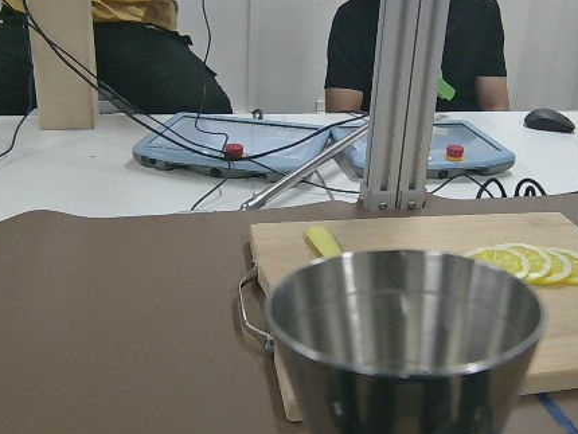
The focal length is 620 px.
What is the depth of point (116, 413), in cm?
37.6
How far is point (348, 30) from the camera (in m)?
1.536
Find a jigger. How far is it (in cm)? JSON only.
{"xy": [406, 347], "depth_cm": 13.4}
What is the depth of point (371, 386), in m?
0.089
